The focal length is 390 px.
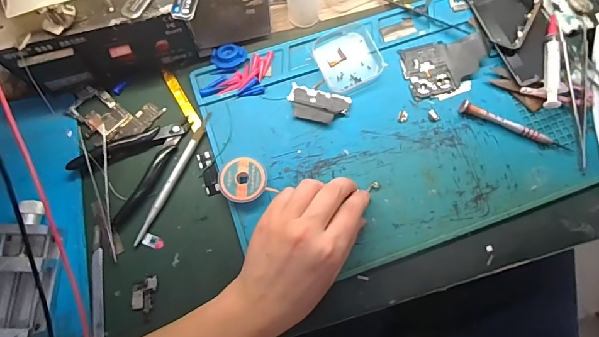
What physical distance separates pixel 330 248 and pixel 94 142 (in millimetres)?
260

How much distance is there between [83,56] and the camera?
359 millimetres

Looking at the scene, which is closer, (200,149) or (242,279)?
(242,279)

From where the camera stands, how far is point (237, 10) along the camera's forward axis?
0.378 m

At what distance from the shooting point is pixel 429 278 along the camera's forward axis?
355mm

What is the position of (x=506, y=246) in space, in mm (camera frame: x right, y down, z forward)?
(194, 73, 369)

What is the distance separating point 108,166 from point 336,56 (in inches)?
9.99

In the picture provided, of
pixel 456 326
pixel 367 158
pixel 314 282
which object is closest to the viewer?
pixel 314 282

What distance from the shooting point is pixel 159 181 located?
0.381 metres

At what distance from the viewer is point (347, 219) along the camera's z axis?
32.3 cm

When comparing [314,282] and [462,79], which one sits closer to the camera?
[314,282]

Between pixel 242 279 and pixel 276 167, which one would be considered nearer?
pixel 242 279

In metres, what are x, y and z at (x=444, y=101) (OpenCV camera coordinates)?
(0.150, -0.069, 0.406)

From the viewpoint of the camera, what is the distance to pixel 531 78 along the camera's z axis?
40.2cm

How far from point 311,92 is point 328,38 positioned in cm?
6.3

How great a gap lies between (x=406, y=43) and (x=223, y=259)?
0.294m

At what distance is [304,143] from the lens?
392mm

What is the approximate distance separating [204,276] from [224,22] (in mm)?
246

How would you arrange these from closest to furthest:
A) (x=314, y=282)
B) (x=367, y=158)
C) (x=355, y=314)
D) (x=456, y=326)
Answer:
(x=314, y=282)
(x=355, y=314)
(x=367, y=158)
(x=456, y=326)

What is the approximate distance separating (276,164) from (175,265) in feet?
0.439

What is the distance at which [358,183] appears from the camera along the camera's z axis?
1.257ft

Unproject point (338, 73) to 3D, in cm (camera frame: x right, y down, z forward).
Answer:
(4.0, -10.0, 41.0)

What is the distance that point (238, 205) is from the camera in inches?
14.75
